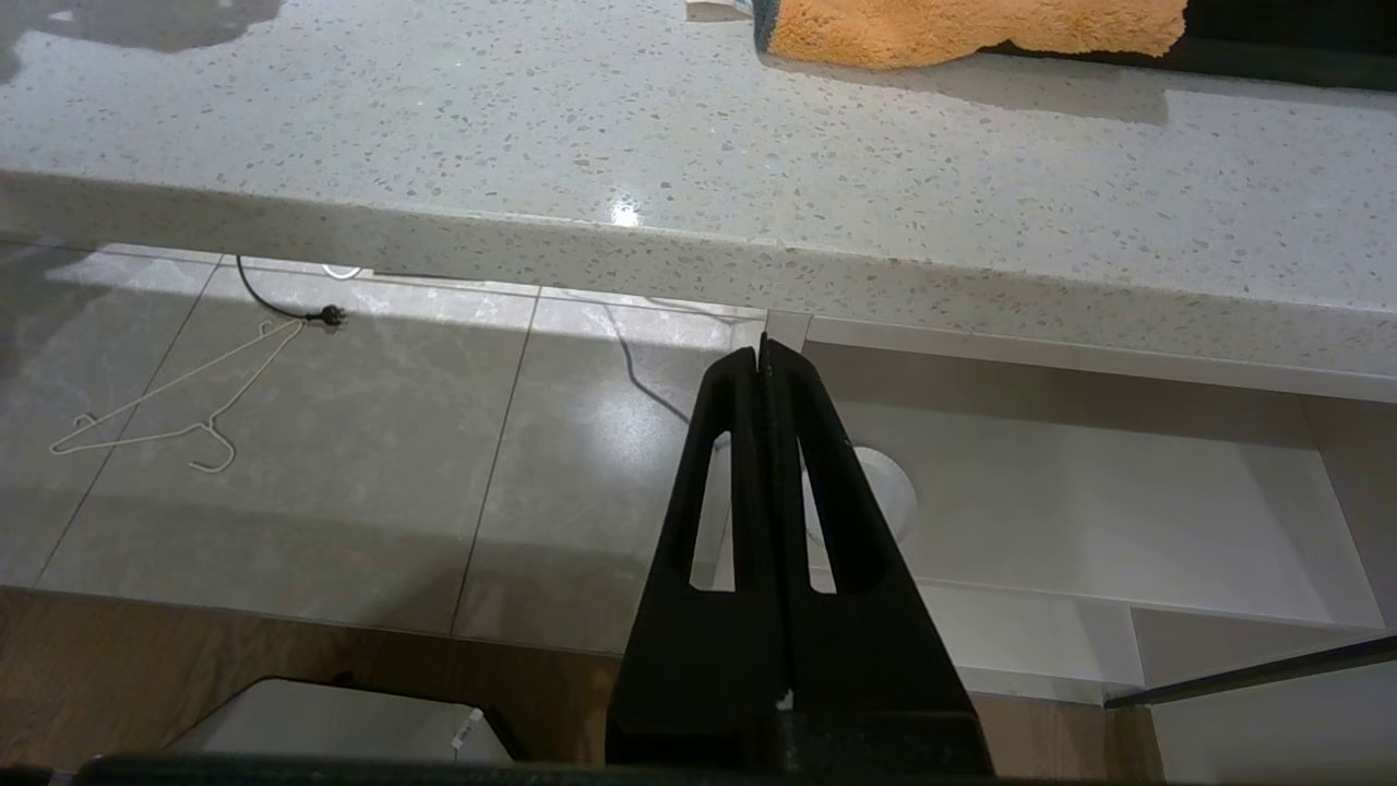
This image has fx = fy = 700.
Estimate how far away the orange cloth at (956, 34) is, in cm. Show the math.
True size ≈ 17.3 cm
Endpoints: (756, 34), (1181, 34)
Size in the image = 1181 - 756 = 425 px
Depth = focal length × true size / size in the image = 700 × 17.3 / 425 = 28.5 cm
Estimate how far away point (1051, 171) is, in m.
0.278
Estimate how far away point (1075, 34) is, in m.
0.279
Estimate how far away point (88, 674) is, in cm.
98.2
